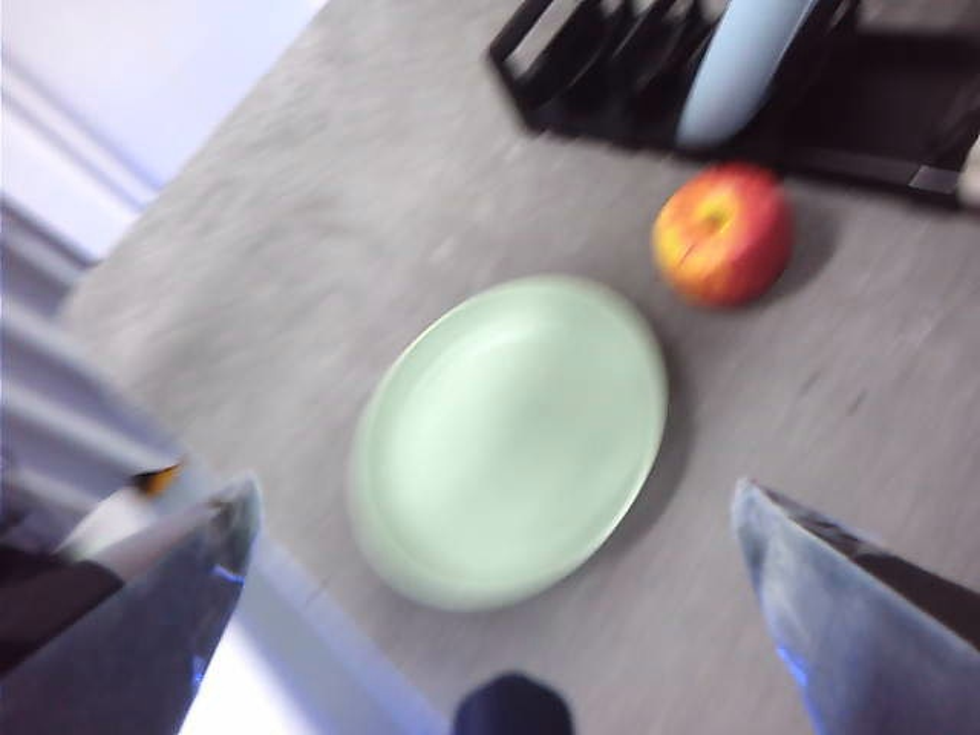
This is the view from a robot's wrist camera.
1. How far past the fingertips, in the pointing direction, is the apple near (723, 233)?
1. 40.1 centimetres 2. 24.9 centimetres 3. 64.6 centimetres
2
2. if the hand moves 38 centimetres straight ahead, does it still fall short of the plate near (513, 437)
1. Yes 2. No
2
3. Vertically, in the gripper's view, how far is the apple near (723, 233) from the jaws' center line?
Up 0.5 centimetres
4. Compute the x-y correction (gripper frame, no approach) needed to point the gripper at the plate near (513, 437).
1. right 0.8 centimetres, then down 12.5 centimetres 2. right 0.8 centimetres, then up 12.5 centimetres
1
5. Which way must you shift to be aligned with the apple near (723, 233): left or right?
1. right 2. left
1
